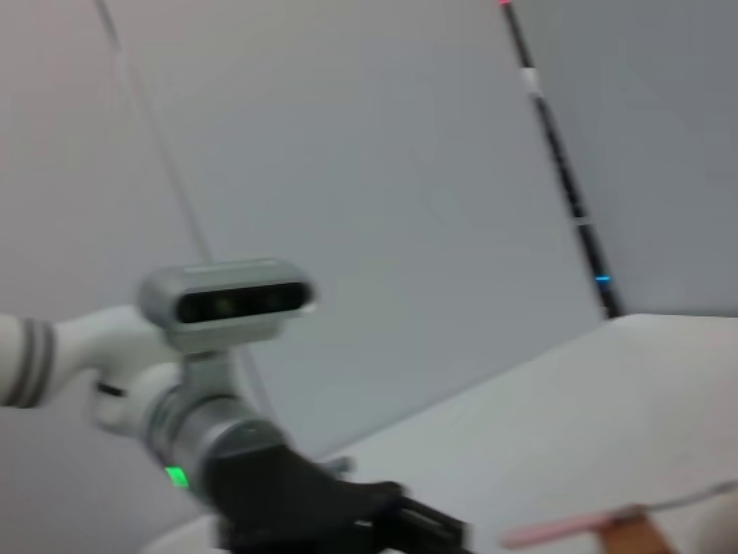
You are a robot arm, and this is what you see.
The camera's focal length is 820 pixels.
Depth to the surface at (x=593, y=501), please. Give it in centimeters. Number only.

54.4

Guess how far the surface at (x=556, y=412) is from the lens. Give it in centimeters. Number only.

74.1

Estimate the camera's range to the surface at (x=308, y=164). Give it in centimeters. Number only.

87.3

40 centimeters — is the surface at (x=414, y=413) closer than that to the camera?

nope

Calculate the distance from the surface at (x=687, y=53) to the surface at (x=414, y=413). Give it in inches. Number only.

17.8

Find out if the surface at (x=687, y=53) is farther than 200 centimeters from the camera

nope

